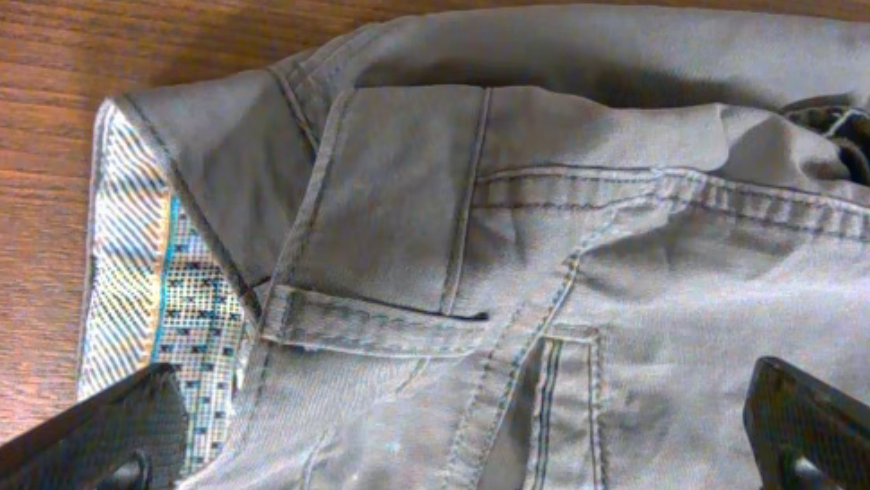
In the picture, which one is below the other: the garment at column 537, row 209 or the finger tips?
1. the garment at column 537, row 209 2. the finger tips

2

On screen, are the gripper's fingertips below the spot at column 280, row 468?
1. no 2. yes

1

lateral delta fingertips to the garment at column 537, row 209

18 mm right

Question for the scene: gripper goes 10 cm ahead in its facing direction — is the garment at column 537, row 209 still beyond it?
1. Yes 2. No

2

